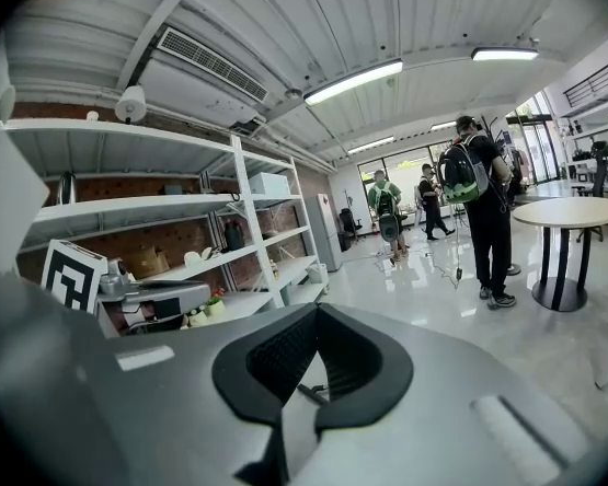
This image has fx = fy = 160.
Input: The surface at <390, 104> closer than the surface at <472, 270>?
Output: No.
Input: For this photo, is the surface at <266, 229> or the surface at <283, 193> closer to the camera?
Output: The surface at <283, 193>.
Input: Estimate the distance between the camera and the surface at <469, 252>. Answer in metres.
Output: 1.82 meters.
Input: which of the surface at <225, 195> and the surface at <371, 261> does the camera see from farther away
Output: The surface at <371, 261>.
